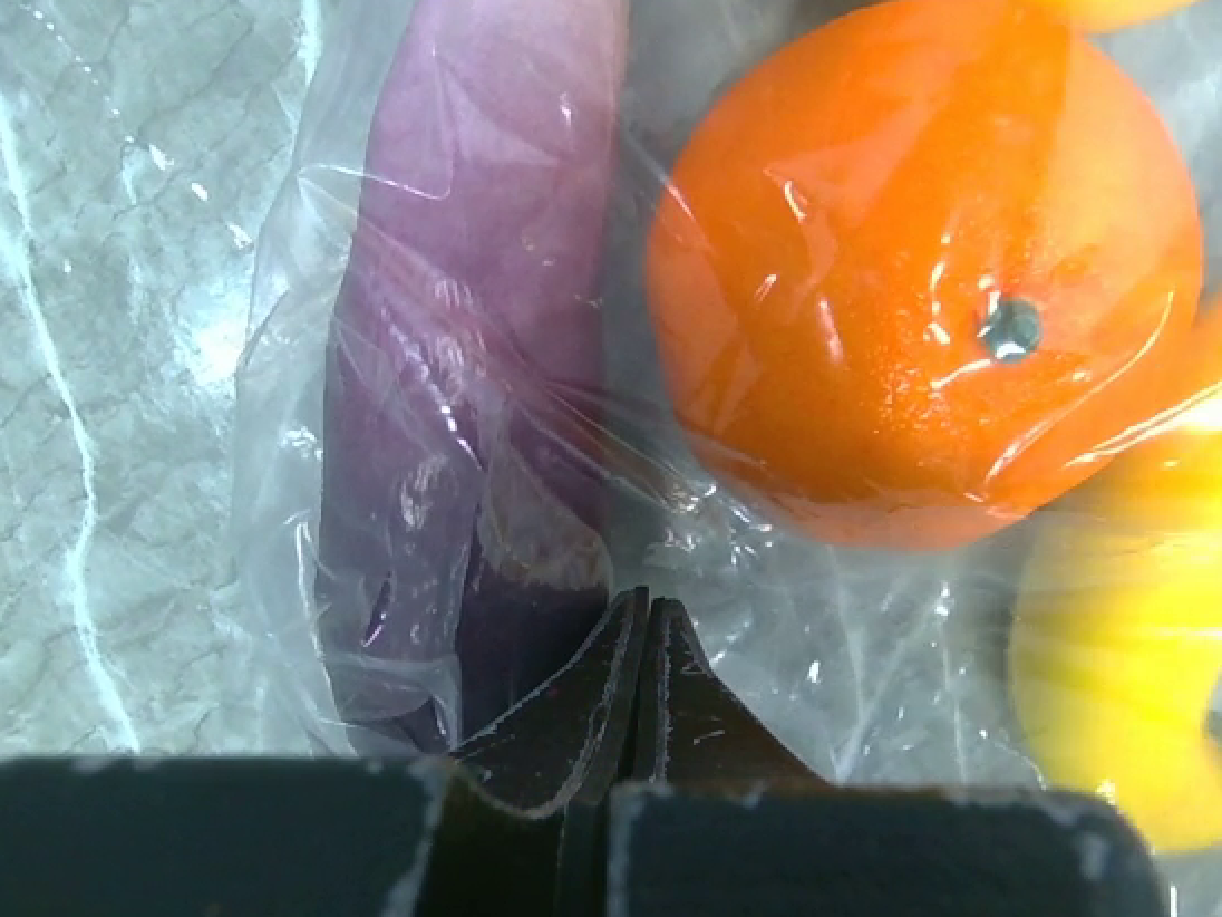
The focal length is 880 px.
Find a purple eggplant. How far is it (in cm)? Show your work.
Location: (460, 578)
Opposite edges: (328, 355), (599, 365)
Size in pixels = √((599 − 328)² + (365 − 355)²) = 271 px
True size ≈ 4.7 cm
Distance = focal length × true size / size in pixels = 880 × 4.7 / 271 = 15.3 cm
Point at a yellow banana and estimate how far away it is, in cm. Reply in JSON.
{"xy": [1149, 574], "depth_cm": 16.4}
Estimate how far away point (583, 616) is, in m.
0.162
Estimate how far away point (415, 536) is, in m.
0.154
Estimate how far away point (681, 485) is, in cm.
16.8
